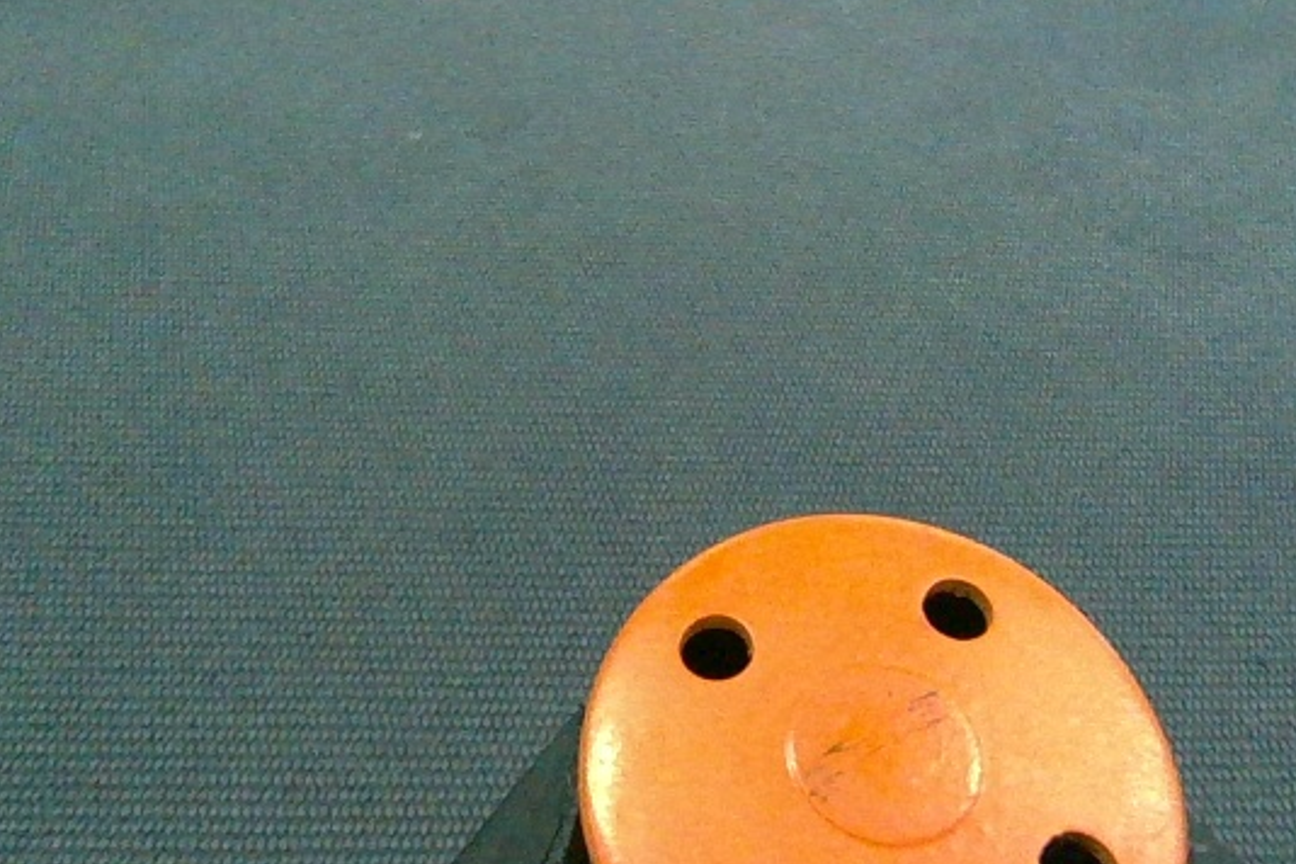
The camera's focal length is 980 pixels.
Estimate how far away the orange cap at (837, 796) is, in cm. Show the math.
True size ≈ 4.5 cm
Opposite edges: (583, 796), (1180, 796)
Size in pixels = 1180 - 583 = 597 px
Distance = focal length × true size / size in pixels = 980 × 4.5 / 597 = 7.4 cm
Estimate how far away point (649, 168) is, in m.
0.257
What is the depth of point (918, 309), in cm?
22.5
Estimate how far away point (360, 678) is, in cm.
15.8
